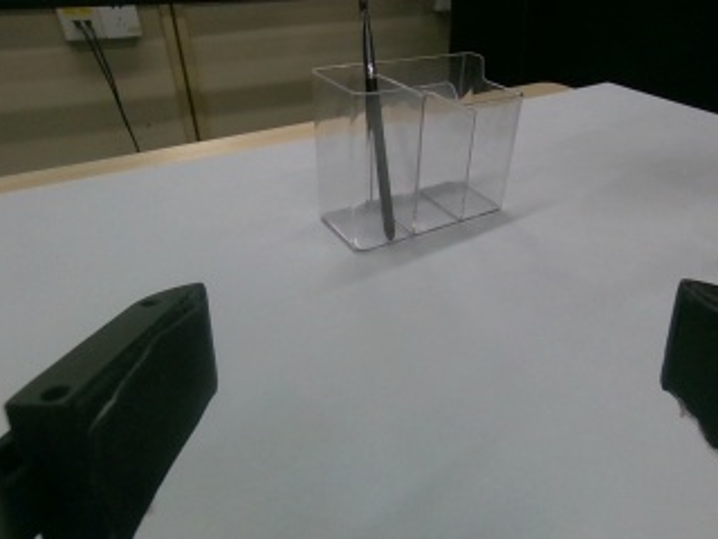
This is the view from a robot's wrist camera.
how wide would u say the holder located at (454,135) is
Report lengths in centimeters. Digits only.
13.5
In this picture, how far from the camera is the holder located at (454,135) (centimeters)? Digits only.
30.0
